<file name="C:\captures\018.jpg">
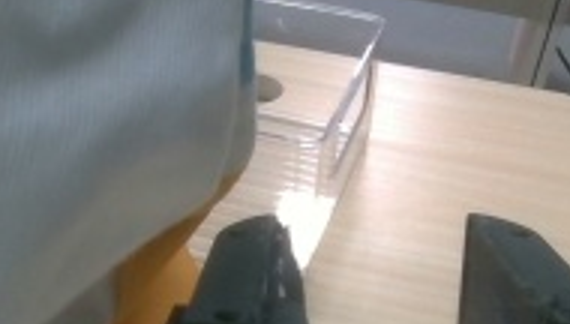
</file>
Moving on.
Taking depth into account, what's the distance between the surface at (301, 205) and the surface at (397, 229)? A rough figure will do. 0.06 m
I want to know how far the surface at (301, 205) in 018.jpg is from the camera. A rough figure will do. 0.37 m
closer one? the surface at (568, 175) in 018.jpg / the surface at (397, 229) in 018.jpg the surface at (397, 229) in 018.jpg
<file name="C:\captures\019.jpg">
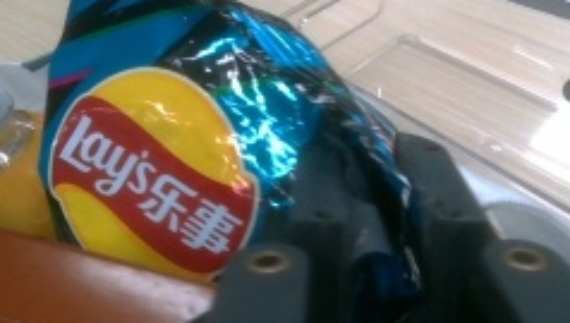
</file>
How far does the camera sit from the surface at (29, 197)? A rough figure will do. 0.17 m
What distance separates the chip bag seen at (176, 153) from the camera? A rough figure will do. 0.11 m
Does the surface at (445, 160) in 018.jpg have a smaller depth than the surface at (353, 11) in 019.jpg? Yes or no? yes
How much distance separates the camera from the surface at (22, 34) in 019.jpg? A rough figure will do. 0.50 m
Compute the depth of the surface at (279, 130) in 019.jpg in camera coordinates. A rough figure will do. 0.10 m
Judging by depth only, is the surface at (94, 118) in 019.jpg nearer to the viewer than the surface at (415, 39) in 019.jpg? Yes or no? yes
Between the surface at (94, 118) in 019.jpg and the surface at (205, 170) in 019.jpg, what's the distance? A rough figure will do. 0.03 m
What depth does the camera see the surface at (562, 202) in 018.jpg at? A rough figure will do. 0.39 m
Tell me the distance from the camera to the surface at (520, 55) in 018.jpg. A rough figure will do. 1.76 m
